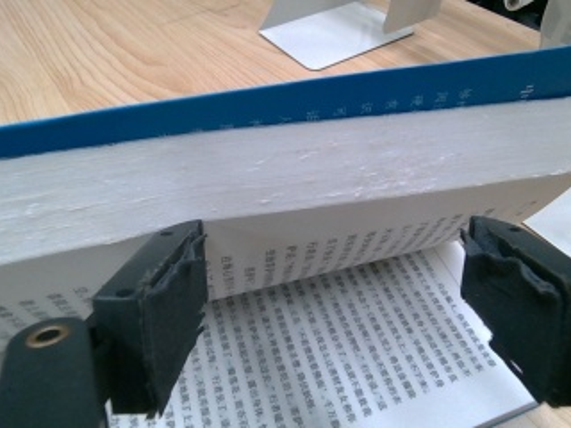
Estimate the real-world distance between the page block at (282, 179) and pixel (420, 168). Report lengths in millimetres.
43 mm.
please estimate depth for pixel (427, 298)
Report lengths in millimetres.
200 mm.
How far is pixel (420, 70) to pixel (427, 298) (millimetres)?
123 mm.
